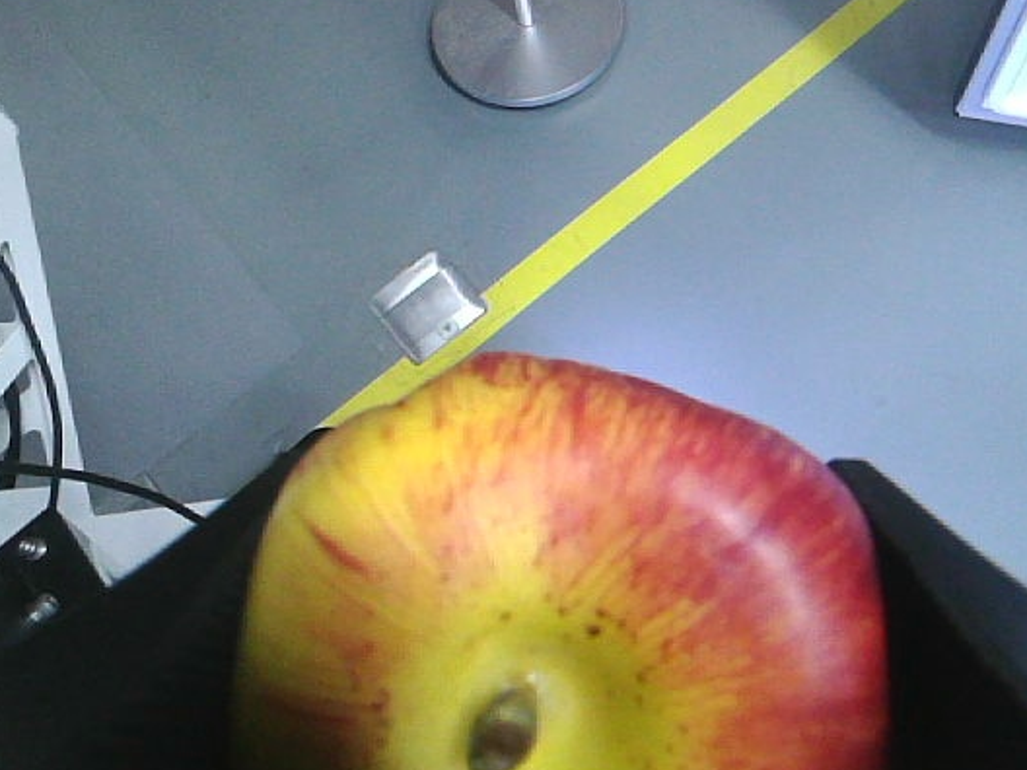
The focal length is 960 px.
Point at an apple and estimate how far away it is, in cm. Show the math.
Location: (543, 570)
Opposite edges: (253, 568), (874, 568)
Apparent size = 874 − 253 = 621 px
Physical size ≈ 6.1 cm
Depth = focal length × physical size / apparent size = 960 × 6.1 / 621 = 9.4 cm
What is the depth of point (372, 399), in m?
1.199
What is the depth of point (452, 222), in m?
1.296
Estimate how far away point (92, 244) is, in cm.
133.2
